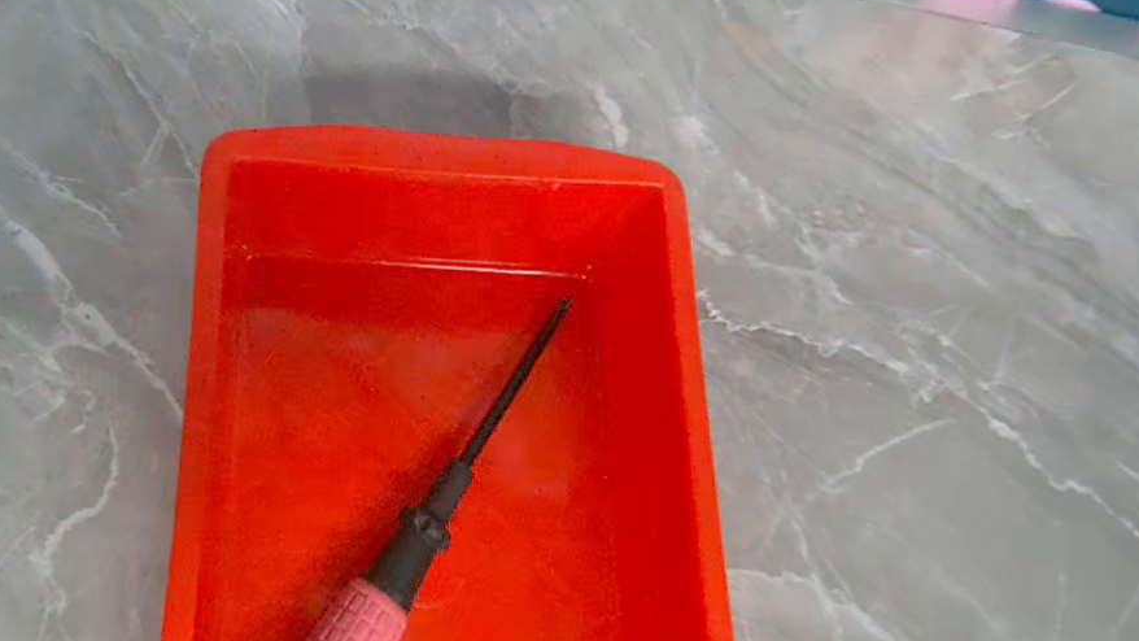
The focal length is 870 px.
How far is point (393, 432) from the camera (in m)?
0.270
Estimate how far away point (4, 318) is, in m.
0.272
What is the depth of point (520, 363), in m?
0.284
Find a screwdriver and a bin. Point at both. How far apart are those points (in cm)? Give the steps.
Screwdriver: at (407, 557), depth ≈ 24.3 cm
Bin: at (435, 155), depth ≈ 24.2 cm
Difference in the image plane ≈ 10.5 cm
Depth difference = 24.3 - 24.2 = 0.1 cm
Straight-line distance = sqrt(difference in the image plane^2 + depth difference^2) = sqrt(10.5^2 + 0.1^2) = 10.5 cm
